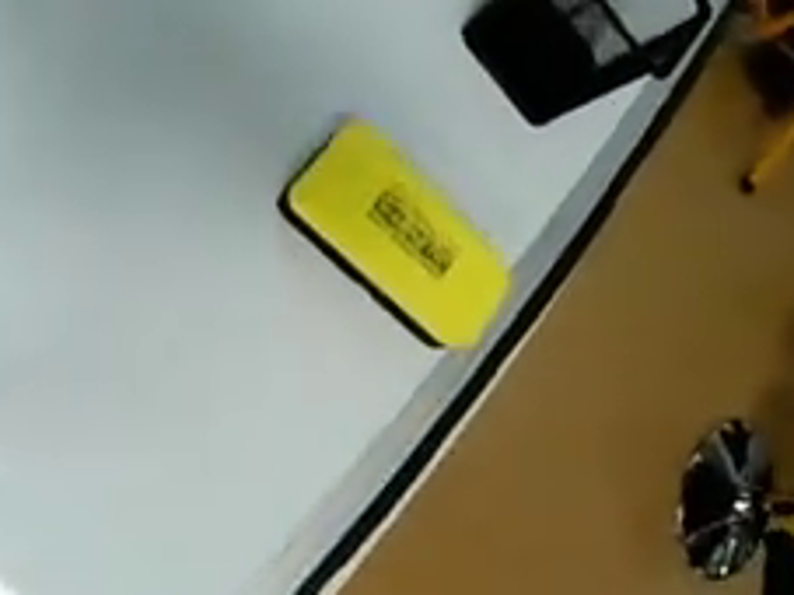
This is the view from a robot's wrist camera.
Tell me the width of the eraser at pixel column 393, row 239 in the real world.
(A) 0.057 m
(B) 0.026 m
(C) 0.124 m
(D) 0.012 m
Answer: A
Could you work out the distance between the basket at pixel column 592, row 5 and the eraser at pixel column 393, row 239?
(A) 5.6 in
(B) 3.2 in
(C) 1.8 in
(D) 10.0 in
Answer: A
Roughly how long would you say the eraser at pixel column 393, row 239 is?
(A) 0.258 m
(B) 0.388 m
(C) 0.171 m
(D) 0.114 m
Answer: D
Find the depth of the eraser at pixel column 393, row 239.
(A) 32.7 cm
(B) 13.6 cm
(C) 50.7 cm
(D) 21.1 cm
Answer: A
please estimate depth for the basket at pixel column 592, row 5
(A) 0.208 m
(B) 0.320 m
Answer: B
